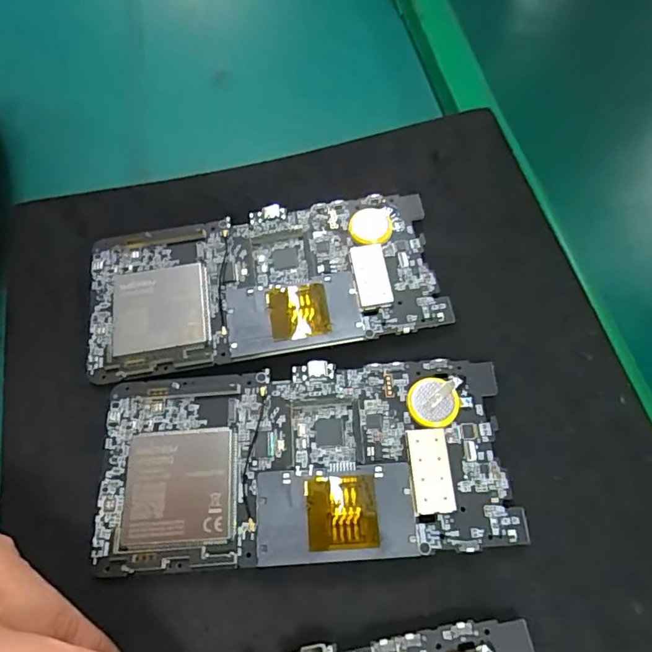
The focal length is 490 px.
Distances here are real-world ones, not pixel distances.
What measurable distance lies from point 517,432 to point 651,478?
49 mm

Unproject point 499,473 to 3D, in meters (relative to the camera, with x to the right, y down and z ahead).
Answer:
(0.065, 0.055, 0.184)

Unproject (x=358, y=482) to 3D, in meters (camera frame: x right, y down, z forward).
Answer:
(0.012, 0.058, 0.183)

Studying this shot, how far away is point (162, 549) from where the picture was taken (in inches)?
7.00

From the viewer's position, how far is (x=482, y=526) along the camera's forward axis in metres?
0.179

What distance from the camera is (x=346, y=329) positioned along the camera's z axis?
0.685ft

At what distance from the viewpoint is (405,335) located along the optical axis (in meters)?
0.212

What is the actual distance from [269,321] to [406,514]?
93 mm

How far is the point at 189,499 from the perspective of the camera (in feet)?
0.603

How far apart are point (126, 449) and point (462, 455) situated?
13.1cm

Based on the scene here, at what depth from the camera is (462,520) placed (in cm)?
17.9

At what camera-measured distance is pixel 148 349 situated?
0.210 m

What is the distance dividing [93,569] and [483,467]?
147mm

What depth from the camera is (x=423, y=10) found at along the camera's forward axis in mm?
296

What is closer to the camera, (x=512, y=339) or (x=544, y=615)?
(x=544, y=615)

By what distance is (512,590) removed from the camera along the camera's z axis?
0.573 ft

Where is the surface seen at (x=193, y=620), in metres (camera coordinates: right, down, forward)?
(-0.047, 0.104, 0.174)

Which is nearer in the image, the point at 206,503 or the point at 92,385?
the point at 206,503

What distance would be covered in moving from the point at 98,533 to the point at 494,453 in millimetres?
151

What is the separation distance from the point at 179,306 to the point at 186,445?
0.199 feet
